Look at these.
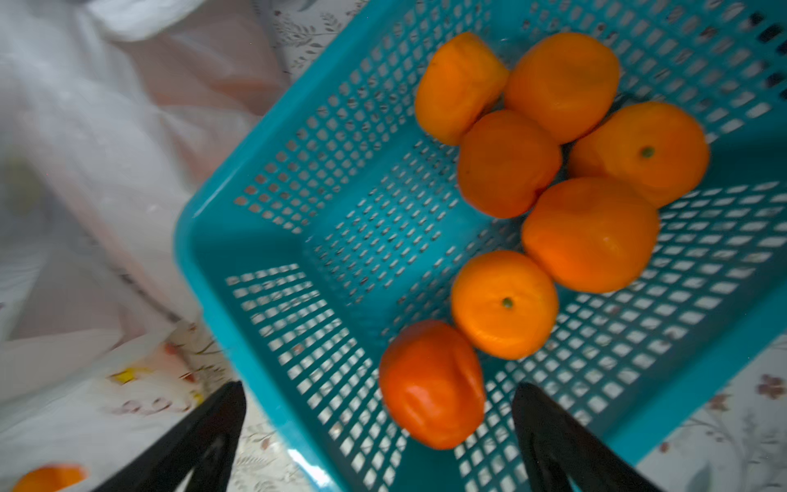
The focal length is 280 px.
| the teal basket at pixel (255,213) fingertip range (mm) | 168 |
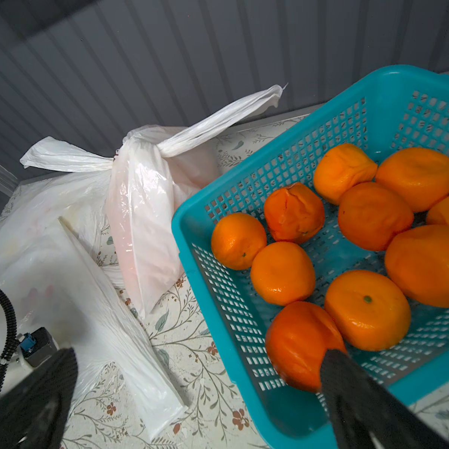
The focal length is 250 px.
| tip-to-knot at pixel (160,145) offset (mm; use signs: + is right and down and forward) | [-55, -23, 269] |
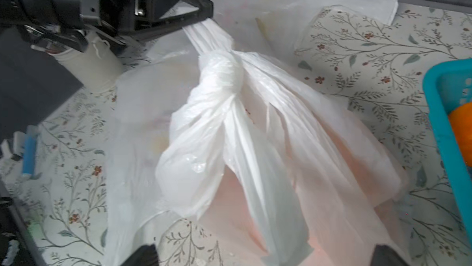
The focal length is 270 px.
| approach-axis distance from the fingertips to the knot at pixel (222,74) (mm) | 124 |
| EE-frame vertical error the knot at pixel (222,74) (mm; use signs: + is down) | -22 |
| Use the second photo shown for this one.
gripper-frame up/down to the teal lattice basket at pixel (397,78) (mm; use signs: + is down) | -96 |
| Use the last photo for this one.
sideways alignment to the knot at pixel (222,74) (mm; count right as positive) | -35 |
